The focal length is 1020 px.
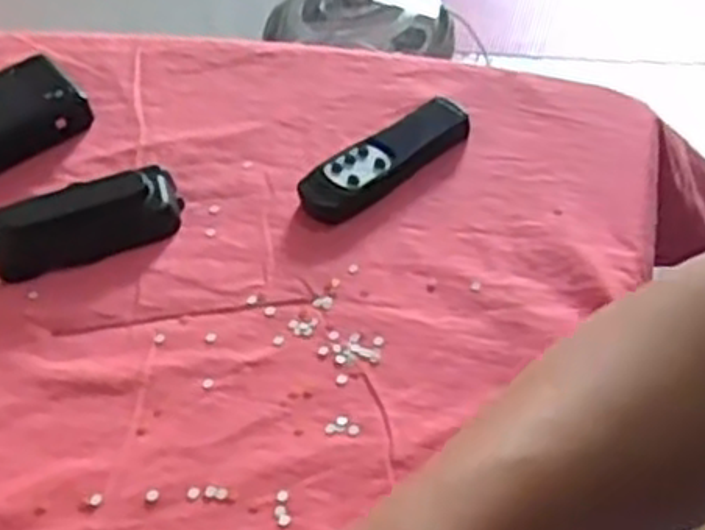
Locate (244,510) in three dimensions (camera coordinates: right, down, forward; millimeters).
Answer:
(-49, 112, 468)

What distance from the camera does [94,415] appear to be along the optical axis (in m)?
0.518

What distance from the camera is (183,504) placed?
0.475 m

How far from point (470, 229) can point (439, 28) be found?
3.332 feet

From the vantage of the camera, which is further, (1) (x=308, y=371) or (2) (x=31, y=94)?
(2) (x=31, y=94)

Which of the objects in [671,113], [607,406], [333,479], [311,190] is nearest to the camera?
[607,406]

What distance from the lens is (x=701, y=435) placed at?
373mm

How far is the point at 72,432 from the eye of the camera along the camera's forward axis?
51.3cm

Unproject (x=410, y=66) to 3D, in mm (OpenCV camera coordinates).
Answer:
(39, -133, 678)

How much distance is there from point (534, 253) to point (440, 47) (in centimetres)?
107.3

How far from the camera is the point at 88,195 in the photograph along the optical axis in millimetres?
595

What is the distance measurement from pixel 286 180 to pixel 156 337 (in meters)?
0.130

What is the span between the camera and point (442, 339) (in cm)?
52.0

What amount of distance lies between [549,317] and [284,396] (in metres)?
0.142

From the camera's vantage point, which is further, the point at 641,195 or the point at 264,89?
the point at 264,89

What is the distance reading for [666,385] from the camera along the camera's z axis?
363 millimetres

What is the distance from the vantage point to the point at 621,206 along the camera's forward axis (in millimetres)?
567

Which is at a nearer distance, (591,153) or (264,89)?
(591,153)

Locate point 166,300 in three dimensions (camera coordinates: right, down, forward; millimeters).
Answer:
(-102, 19, 564)

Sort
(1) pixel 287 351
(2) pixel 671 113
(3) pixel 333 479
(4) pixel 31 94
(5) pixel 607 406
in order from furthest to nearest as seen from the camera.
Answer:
(2) pixel 671 113 > (4) pixel 31 94 > (1) pixel 287 351 > (3) pixel 333 479 > (5) pixel 607 406

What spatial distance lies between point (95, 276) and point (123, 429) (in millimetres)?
110

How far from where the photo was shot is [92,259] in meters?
0.593

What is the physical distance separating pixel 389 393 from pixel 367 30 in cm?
105.5
